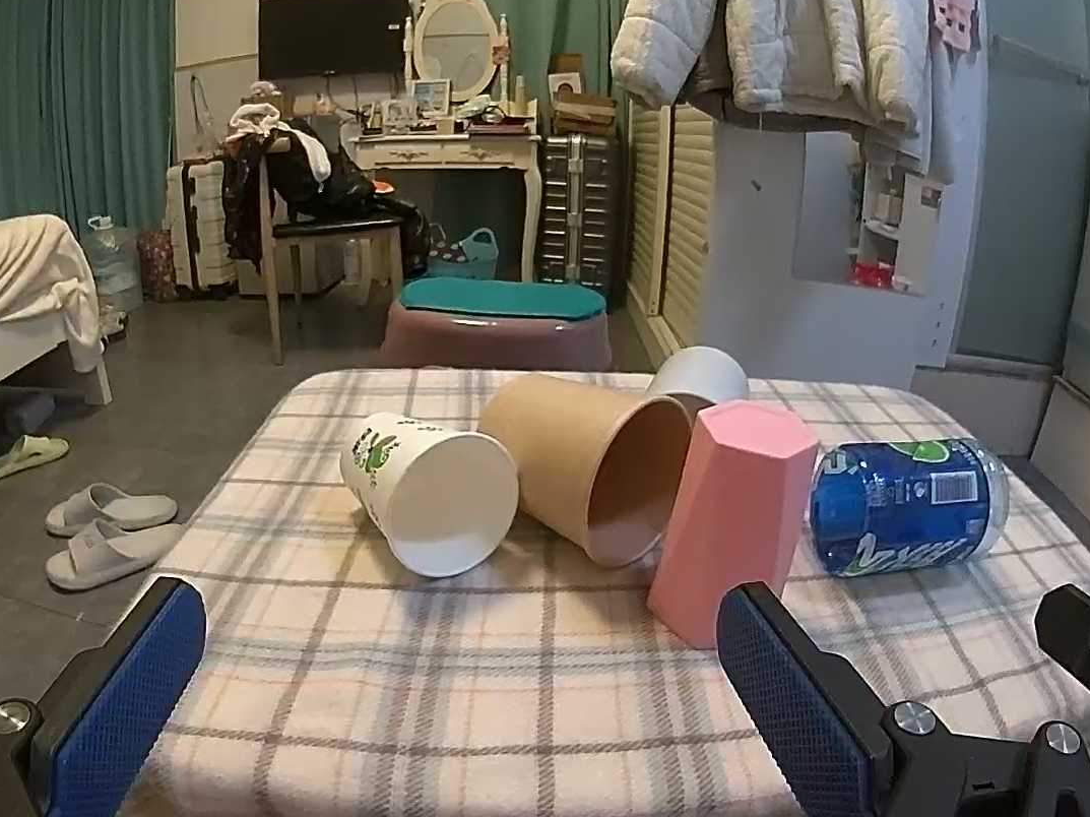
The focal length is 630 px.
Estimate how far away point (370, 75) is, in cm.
255.9
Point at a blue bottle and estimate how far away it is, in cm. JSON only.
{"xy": [908, 502], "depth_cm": 24.8}
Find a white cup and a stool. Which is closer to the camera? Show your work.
White cup: pixel (440, 489), depth ≈ 29.0 cm
Stool: pixel (445, 319), depth ≈ 86.6 cm
Compare the depths: 29.0 < 86.6
Closer to the camera: white cup
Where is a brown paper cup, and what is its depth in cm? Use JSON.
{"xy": [597, 456], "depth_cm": 26.6}
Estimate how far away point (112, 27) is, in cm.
261.2
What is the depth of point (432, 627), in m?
0.268
